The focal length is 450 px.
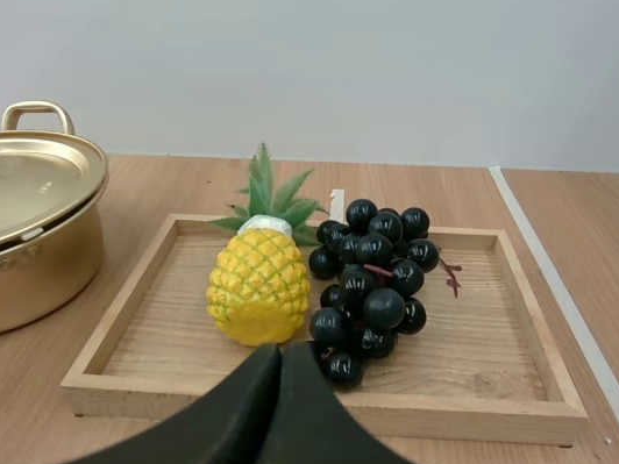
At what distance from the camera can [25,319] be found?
0.29 m

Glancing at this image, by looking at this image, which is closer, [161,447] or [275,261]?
[161,447]

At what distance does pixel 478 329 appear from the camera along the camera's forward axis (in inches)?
10.81

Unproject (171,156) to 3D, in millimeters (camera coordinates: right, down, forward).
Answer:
(-149, -82, 500)

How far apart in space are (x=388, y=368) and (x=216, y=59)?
13.08 inches

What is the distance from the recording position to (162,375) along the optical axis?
0.827 ft

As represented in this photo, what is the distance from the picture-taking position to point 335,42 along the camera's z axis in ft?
1.37

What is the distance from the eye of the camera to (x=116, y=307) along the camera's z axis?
0.903 feet

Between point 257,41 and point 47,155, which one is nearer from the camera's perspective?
point 47,155

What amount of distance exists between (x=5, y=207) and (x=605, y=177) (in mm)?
523

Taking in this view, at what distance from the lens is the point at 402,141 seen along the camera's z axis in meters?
0.47

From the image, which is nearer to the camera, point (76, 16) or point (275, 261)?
point (275, 261)

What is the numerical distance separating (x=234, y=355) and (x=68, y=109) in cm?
36.3

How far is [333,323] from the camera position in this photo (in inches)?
9.00

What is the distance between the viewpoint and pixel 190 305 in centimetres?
29.8

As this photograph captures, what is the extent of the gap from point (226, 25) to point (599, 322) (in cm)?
39.1

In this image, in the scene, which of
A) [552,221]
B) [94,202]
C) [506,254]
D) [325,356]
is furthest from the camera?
[552,221]

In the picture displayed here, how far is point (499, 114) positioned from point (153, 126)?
357 millimetres

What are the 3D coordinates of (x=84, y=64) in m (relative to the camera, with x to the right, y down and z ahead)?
(-0.219, -0.164, 0.454)

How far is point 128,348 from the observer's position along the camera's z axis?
269 mm

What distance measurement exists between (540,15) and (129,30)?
37.3 cm

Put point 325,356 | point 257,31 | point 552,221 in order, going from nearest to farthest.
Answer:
point 325,356
point 552,221
point 257,31

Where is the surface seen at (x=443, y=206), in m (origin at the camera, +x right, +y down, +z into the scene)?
(0.124, -0.024, 0.410)
